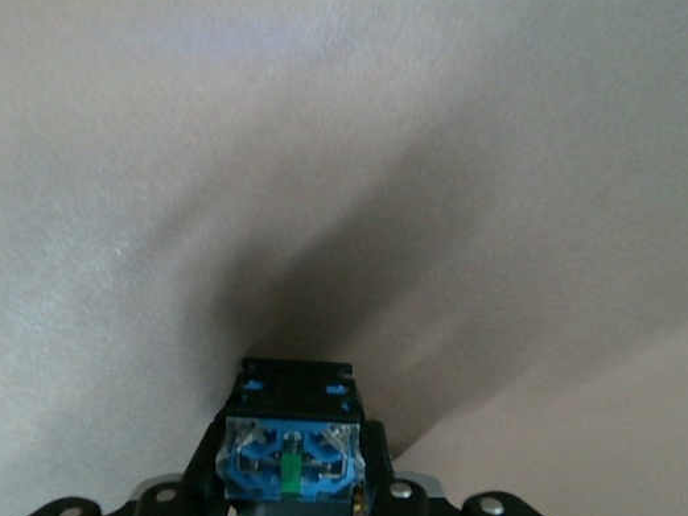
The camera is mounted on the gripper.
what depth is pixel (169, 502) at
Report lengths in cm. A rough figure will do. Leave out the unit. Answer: 11
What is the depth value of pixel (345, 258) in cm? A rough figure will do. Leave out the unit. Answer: 14
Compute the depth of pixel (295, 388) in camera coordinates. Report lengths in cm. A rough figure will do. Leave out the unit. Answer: 14
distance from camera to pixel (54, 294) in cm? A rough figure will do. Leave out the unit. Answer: 14
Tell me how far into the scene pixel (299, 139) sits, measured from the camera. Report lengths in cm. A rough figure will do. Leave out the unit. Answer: 13
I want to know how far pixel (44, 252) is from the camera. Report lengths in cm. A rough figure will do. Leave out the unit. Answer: 13
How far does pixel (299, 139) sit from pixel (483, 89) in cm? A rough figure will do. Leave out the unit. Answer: 5
